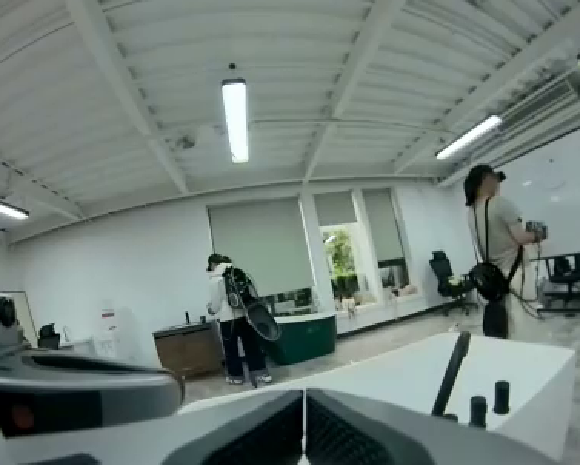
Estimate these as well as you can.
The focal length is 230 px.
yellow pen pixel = Yellow pen not visible.
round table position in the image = Not in the image.
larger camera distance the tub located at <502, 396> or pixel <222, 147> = Pixel <222, 147>.
